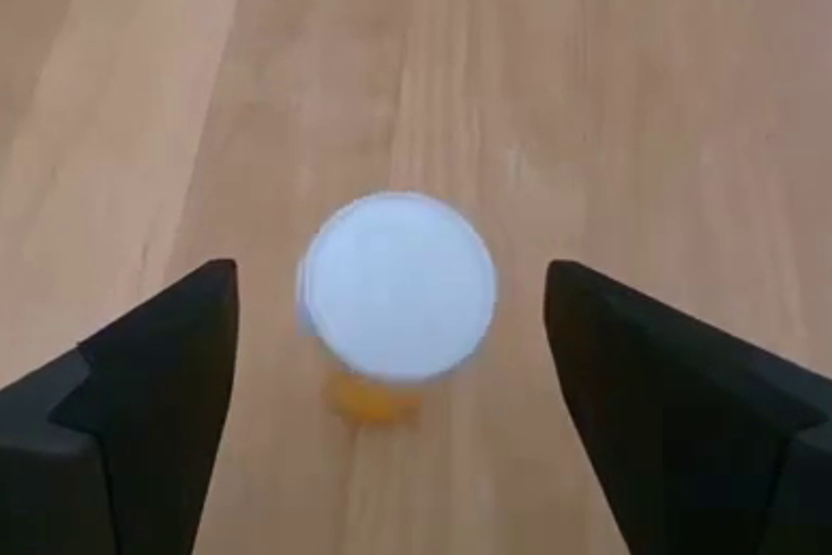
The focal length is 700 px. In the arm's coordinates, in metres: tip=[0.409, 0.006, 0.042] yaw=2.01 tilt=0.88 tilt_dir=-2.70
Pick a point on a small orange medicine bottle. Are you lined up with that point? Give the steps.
Small orange medicine bottle: pixel (397, 288)
Going straight down, the gripper lands at: (389, 301)
Error right in the picture ≈ -0.001 m
Error up in the picture ≈ -0.005 m
Picture right, in the arm's axes = (cos(yaw), sin(yaw)) = (cos(2.01), sin(2.01)) = (-0.425, 0.905)
Picture up, in the arm's axes = (-sin(yaw), cos(yaw)) = (-0.905, -0.425)
Move = error right × picture right + error up × picture up = -0.001 × (-0.425, 0.905) + (-0.005) × (-0.905, -0.425) = (0.005, 0.001) m
New position = tip + move = (0.409, 0.006) + (0.005, 0.001) = (0.414, 0.007) m
Length of the move = √(0.005² + 0.001²) = 0.005 m
Lined up (within 0.02 m)? 0.005 < 0.02, so yes
